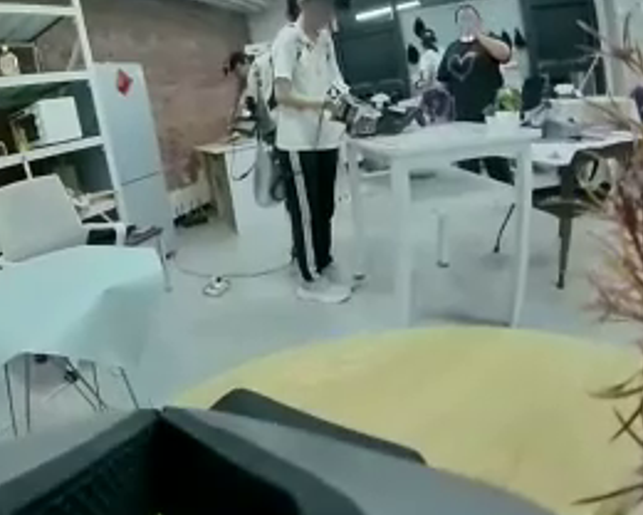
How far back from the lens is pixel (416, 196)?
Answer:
148 cm
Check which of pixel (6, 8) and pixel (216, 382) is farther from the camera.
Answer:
Pixel (6, 8)
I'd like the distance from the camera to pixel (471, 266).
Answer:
223 cm
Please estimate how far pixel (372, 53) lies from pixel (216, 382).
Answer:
541 cm
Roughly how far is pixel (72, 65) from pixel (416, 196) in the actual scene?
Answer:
213 cm
